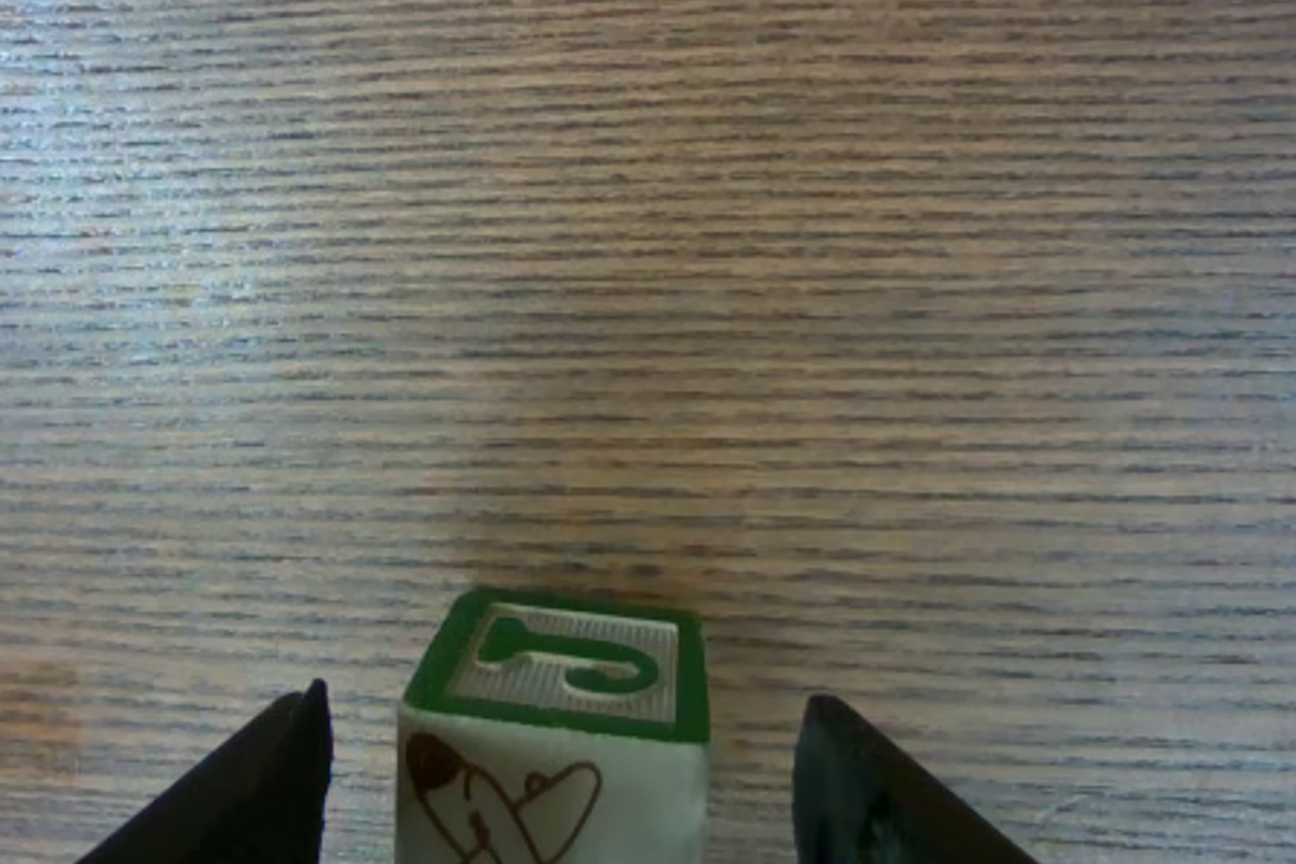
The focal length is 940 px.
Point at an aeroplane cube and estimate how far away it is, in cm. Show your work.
Pixel: (555, 732)
Endpoints: (401, 753), (705, 753)
Size in the image = 705 − 401 = 304 px
True size ≈ 2.8 cm
Distance = focal length × true size / size in the image = 940 × 2.8 / 304 = 8.7 cm
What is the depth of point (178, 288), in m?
0.116
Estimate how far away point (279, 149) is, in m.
0.111
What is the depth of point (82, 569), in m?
0.125
